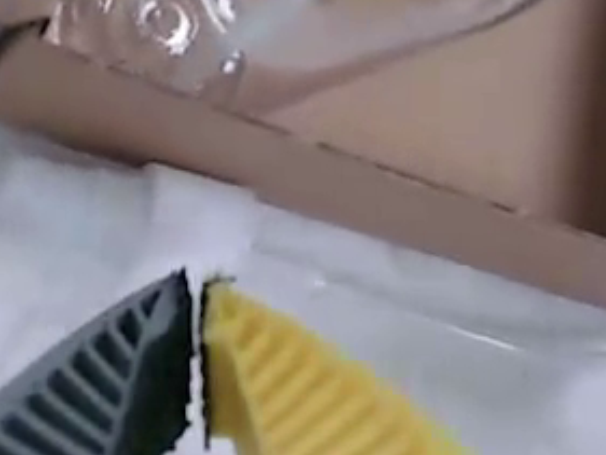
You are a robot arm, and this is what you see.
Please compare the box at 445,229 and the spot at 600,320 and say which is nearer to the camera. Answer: the box at 445,229
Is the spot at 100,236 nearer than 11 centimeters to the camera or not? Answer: no
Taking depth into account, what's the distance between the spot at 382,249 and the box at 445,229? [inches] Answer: 1.0 inches
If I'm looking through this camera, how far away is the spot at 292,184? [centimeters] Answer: 17.0 centimeters
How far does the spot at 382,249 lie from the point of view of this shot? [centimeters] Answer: 20.2 centimeters
